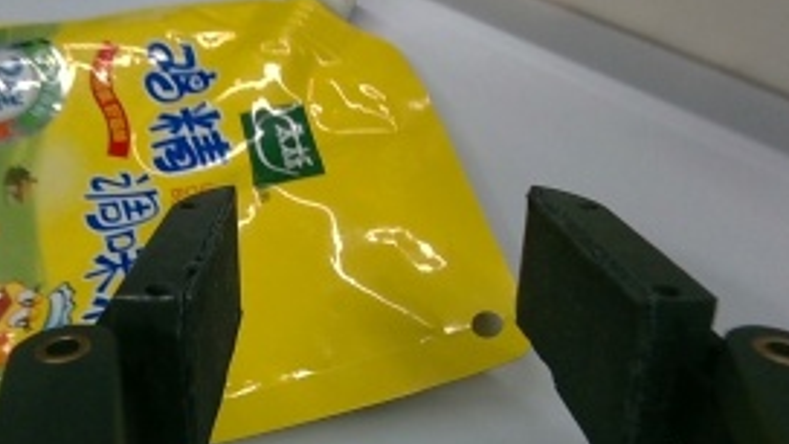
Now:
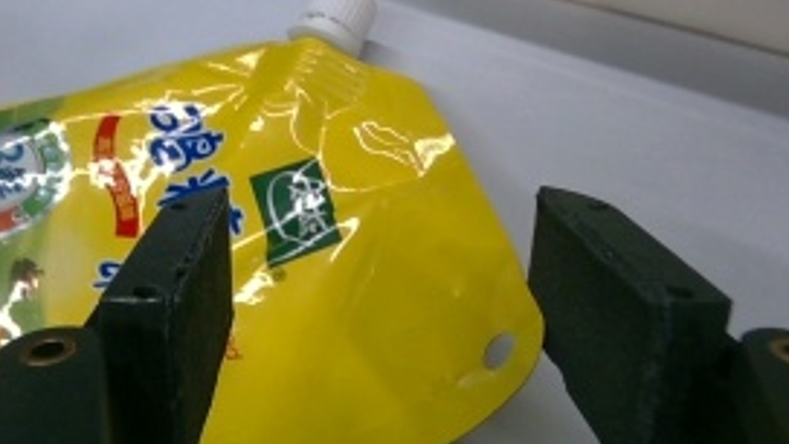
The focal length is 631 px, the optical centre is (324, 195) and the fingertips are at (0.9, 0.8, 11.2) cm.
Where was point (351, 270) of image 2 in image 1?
[332, 202]
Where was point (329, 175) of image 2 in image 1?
[313, 119]
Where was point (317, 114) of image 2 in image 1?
[307, 66]
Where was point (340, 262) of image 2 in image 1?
[322, 193]
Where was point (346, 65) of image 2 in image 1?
[336, 25]
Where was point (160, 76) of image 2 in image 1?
[158, 16]
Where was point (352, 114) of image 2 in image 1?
[338, 69]
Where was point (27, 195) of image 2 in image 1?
[23, 110]
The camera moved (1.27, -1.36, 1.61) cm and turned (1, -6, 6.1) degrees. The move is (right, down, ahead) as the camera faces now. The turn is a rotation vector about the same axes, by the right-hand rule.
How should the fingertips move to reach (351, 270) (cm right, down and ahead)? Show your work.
Same point in image 1: (332, 202)
Lens distortion: small
Corrected for the turn = (332, 202) rotated by (-1, 6, -6.1) degrees = (400, 209)
Parallax in y = 209 − 270 = -61 px
Pixels from centre = 209 − 195 = 14 px
Depth = (focal length × move down − pixels from centre × move ahead) ÷ parallax = (631 × (-1.36) − 14 × 1.61) ÷ (-61) = (-858.16 − 22.54) ÷ (-61) = -880.7 ÷ (-61) = 14.4 cm
Right of the camera = (x − centre x) × depth ÷ focal length = (351 − 324) × 14.4 ÷ 631 = 0.6 cm
Down from the camera = (y − centre y) × depth ÷ focal length = (270 − 195) × 14.4 ÷ 631 = 1.7 cm
Offset = (right, down, depth) − fingertips = (0.6, 1.7, 14.4) − (0.9, 0.8, 11.2) = (-0.3, 0.9, 3.2) cm
Is that point where the fingertips would close? no
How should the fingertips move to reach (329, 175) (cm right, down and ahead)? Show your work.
Same point in image 1: (313, 119)
Lens distortion: small
Corrected for the turn = (313, 119) rotated by (-1, 6, -6.1) degrees = (372, 128)
Parallax in y = 128 − 175 = -47 px
Pixels from centre = 128 − 195 = -67 px
Depth = (focal length × move down − pixels from centre × move ahead) ÷ parallax = (631 × (-1.36) − (-67) × 1.61) ÷ (-47) = (-858.16 − (-107.87)) ÷ (-47) = -750.29 ÷ (-47) = 16.0 cm
Right of the camera = (x − centre x) × depth ÷ focal length = (329 − 324) × 16.0 ÷ 631 = 0.1 cm
Down from the camera = (y − centre y) × depth ÷ focal length = (175 − 195) × 16.0 ÷ 631 = -0.5 cm
Offset = (right, down, depth) − fingertips = (0.1, -0.5, 16.0) − (0.9, 0.8, 11.2) = (-0.8, -1.3, 4.8) cm
Is that point where the fingertips would close? no
